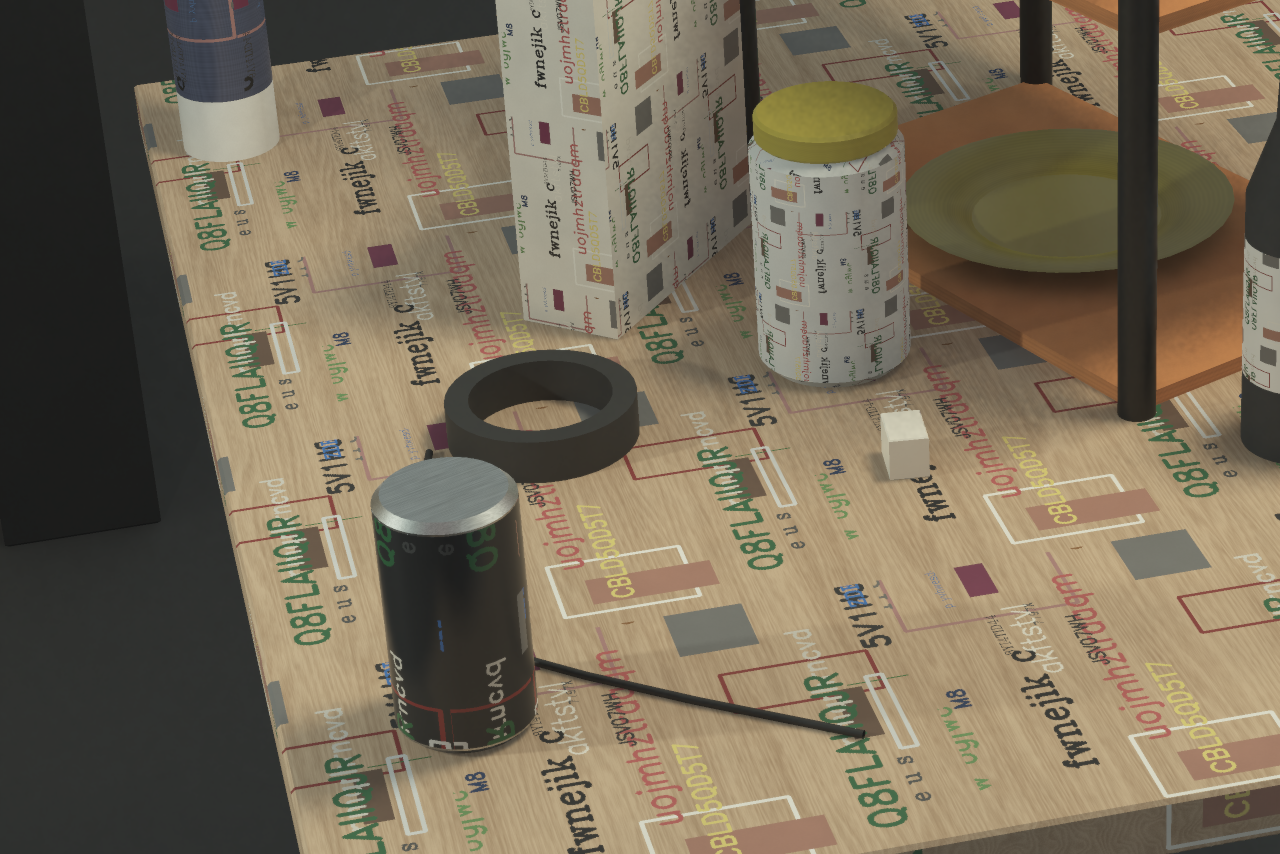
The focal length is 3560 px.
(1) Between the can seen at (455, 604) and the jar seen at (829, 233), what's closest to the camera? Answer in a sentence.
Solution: The can is the nearer one.
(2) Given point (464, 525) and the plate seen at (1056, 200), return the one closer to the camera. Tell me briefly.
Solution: Should be point (464, 525).
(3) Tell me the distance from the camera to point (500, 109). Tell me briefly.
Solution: 2.24 metres from the camera.
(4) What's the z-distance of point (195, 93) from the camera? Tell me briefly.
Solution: Around 2.18 metres.
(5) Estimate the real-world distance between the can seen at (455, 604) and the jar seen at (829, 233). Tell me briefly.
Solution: About 0.37 metres, straight-line.
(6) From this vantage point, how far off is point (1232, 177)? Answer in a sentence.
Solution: It's 2.07 metres away.
